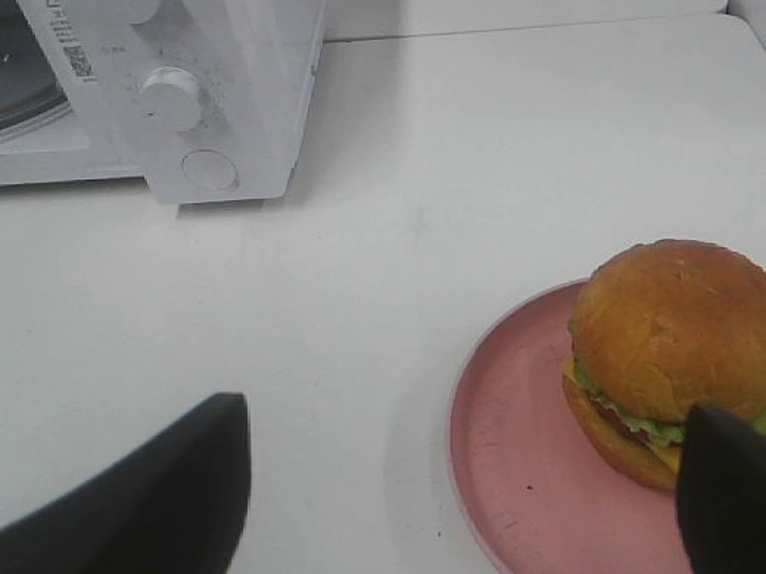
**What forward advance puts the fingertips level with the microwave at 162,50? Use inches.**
13.8in forward.

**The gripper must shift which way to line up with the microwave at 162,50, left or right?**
Hmm, left.

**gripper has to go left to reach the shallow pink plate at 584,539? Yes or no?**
No.

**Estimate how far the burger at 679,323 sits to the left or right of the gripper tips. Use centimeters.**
Estimate: 9.4cm to the right.

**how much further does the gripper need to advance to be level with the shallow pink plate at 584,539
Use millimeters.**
The shallow pink plate at 584,539: 181mm.

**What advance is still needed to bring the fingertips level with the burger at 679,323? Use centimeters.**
18.8cm ahead.

